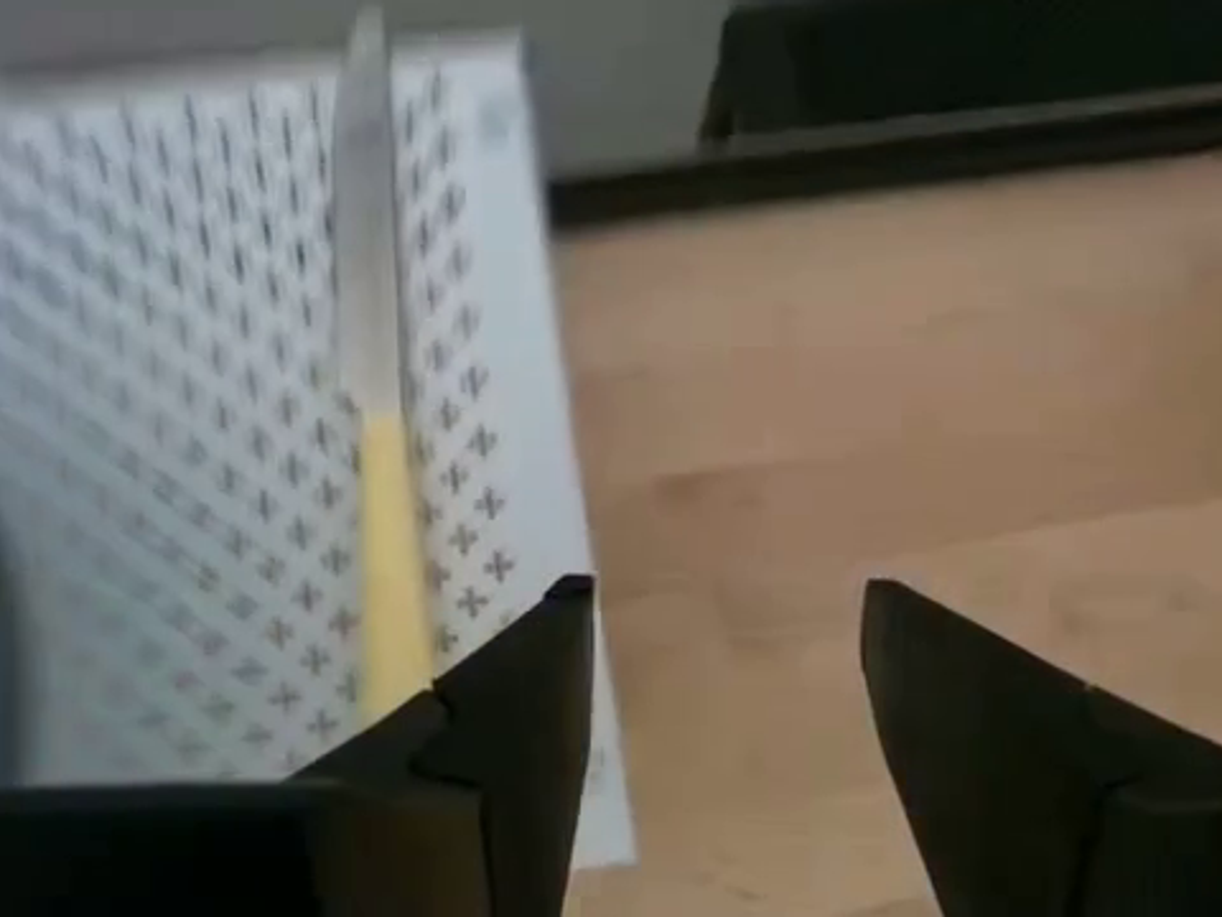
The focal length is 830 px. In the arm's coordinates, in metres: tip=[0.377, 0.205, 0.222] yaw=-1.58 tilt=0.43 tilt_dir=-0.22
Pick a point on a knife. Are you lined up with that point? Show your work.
Knife: pixel (395, 653)
Going straight down, the gripper lands at: (620, 555)
Gap right in the picture ≈ -0.061 m
Gap up in the picture ≈ -0.018 m
Picture right, in the arm's axes = (cos(yaw), sin(yaw)) = (cos(-1.58), sin(-1.58)) = (-0.009, -1.000)
Picture up, in the arm's axes = (-sin(yaw), cos(yaw)) = (1.000, -0.009)
Move = gap right × picture right + gap up × picture up = -0.061 × (-0.009, -1.000) + (-0.018) × (1.000, -0.009) = (-0.017, 0.061) m
Goal = tip + move = (0.377, 0.205) + (-0.017, 0.061) = (0.360, 0.266) m
Distance to move = √((-0.017)² + 0.061²) = 0.063 m
Lined up (within 0.02 m)? 0.063 ≥ 0.02, so no
